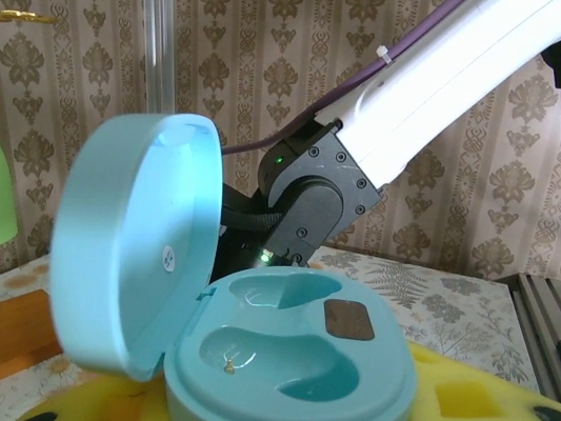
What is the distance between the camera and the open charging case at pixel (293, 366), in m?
roughly 0.067 metres
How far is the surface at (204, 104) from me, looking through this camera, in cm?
roughly 83.9 centimetres
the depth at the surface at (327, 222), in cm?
roughly 25.3 centimetres
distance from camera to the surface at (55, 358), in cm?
roughly 43.2 centimetres
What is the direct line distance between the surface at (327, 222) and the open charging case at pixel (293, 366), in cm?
roughly 18.9 centimetres
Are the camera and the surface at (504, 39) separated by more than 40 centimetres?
no
